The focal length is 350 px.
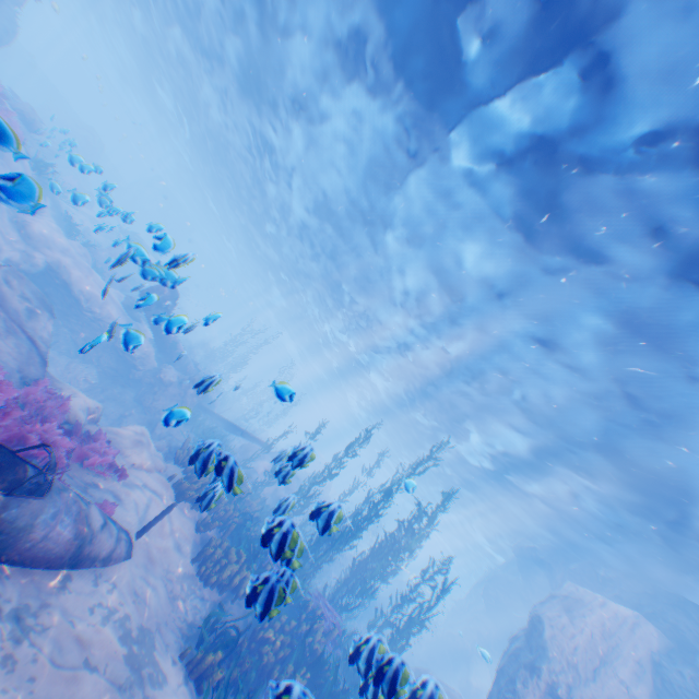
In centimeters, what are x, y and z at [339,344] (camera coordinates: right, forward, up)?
(-103, 3481, 49)

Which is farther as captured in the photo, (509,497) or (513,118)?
(509,497)

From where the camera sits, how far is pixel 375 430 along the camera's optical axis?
4544cm

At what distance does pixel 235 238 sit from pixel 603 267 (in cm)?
4429

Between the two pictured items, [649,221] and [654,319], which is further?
[654,319]

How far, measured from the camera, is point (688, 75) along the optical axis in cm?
599

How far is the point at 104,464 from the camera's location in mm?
8156

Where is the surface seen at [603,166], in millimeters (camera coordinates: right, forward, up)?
(5648, 7773, 4069)

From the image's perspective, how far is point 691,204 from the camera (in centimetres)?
694

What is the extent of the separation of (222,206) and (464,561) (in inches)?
2208

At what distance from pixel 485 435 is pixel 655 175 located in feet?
51.8

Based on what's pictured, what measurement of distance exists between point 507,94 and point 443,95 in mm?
2051

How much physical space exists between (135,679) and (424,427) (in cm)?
2499

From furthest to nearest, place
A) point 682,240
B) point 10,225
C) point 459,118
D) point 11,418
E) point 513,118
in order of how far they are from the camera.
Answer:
point 10,225
point 459,118
point 513,118
point 682,240
point 11,418

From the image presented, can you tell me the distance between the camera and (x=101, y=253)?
21.9 metres

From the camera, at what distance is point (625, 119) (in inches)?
276

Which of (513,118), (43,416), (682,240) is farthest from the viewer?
(513,118)

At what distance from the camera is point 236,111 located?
22000mm

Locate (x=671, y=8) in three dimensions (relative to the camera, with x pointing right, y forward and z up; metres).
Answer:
(5.26, 5.71, 5.58)

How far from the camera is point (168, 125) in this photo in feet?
127

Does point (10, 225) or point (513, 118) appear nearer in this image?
point (513, 118)

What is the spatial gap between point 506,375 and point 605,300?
6.20 m

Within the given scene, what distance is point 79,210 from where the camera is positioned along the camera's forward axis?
84.3 feet
